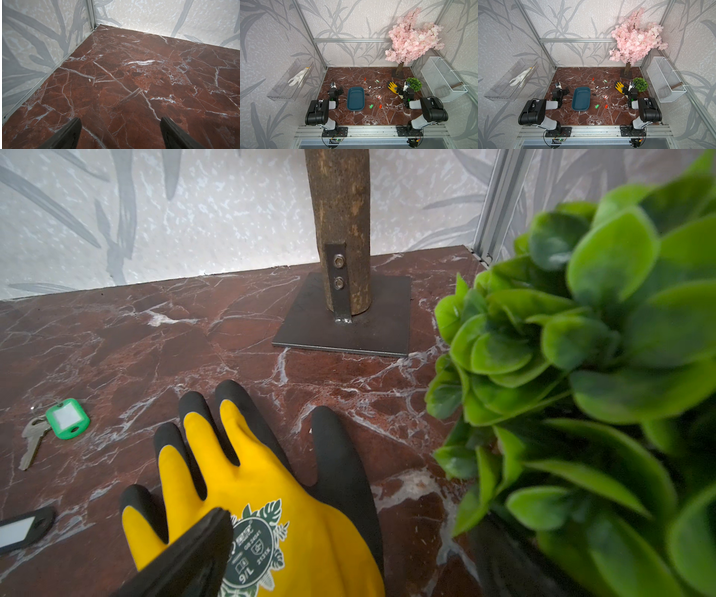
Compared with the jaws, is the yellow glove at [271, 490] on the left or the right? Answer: left
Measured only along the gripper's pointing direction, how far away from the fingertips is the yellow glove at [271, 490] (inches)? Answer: approximately 1.4 in
